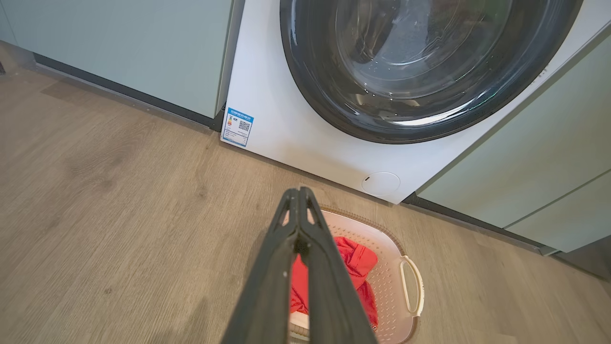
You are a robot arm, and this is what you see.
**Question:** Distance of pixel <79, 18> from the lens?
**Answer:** 0.469 meters

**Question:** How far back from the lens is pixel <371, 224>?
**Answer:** 0.507 meters

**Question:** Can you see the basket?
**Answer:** Yes

